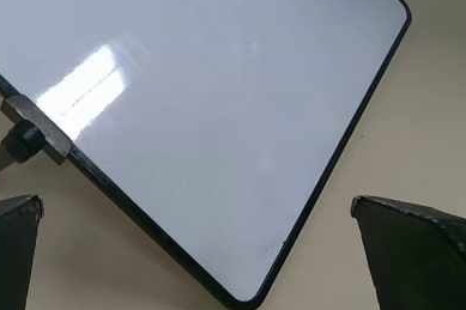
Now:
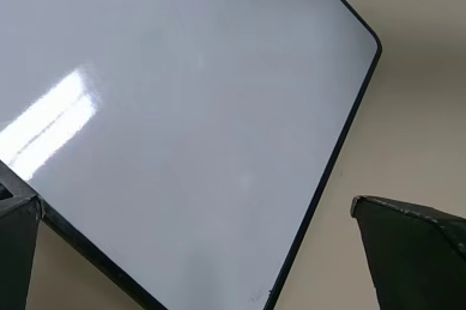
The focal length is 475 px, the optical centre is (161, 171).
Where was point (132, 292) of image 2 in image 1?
[152, 233]
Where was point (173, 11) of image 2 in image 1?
out of view
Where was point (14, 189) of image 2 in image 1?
[47, 130]
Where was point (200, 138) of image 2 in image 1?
[222, 96]
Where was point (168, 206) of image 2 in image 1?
[189, 157]
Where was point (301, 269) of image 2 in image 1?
[315, 225]
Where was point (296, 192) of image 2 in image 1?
[314, 152]
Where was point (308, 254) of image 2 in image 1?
[323, 211]
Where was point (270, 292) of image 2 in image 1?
[283, 243]
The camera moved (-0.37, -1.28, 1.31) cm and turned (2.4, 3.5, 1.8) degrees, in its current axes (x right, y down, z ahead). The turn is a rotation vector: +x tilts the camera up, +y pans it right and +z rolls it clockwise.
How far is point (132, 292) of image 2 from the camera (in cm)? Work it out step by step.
Match in image 1: (152, 233)
Lens distortion: small
Without the rotation = (152, 233) rotated by (-2.4, -3.5, -1.8) degrees = (125, 254)
Parallax in y = 254 − 292 = -38 px
Pixels from centre = 254 − 171 = 83 px
Depth = (focal length × move down − pixels from centre × move ahead) / parallax = (475 × (-1.28) − 83 × 1.31) / (-38) = (-608 − 108.73) / (-38) = -716.73 / (-38) = 18.9 cm
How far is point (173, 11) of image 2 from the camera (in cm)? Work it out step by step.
Match in image 1: out of view, so can't triangulate
Depth ≈ 24.9 cm
